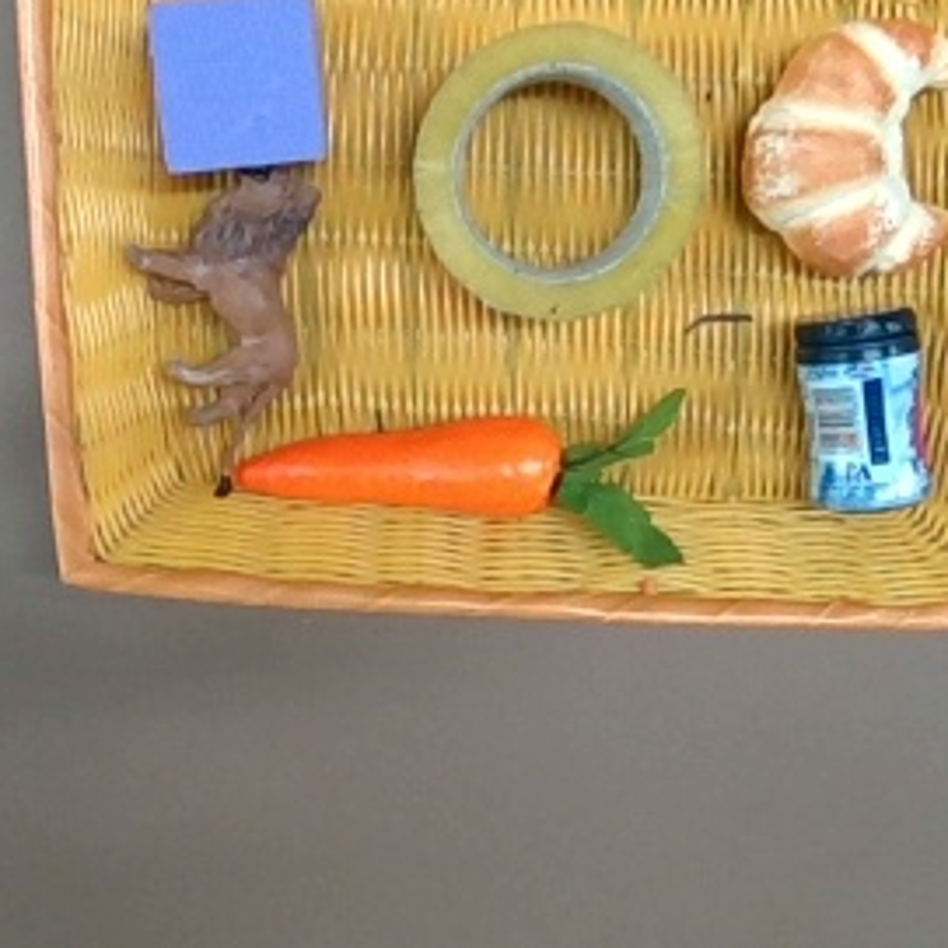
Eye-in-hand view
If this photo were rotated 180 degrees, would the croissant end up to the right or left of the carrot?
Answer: left
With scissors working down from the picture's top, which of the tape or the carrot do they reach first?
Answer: the tape
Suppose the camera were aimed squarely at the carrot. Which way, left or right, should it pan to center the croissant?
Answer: right
